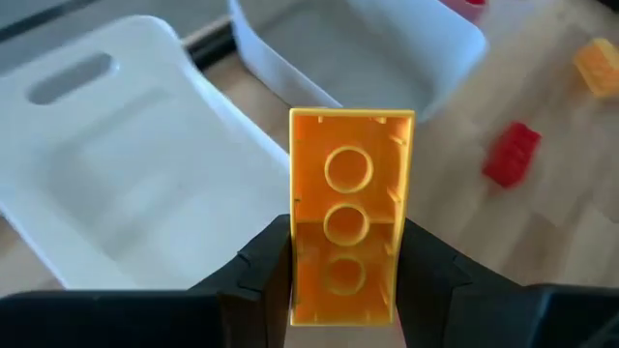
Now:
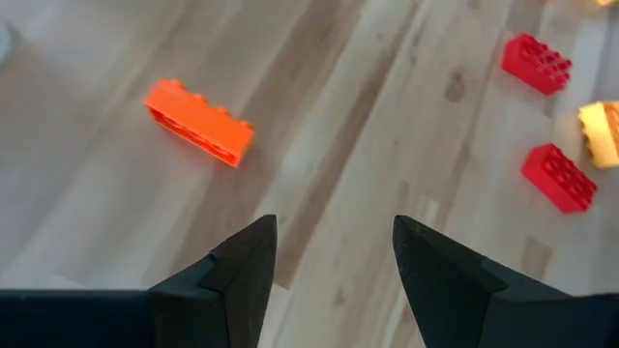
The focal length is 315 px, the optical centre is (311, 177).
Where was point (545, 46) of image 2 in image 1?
out of view
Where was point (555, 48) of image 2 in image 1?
out of view
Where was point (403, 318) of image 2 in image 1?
out of view
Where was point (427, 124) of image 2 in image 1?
out of view
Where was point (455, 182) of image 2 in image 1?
out of view
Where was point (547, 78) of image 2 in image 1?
out of view
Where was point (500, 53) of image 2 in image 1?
out of view
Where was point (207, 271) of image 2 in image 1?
on the gripper
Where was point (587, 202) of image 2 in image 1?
out of view
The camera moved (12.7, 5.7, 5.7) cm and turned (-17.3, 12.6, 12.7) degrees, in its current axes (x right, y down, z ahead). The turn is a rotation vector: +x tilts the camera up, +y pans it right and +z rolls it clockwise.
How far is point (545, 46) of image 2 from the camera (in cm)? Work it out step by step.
Same point in image 1: out of view, so can't triangulate
Depth by eye ≈ 30.3 cm
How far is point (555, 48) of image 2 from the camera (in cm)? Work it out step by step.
Same point in image 1: out of view, so can't triangulate
Depth by eye ≈ 34.0 cm
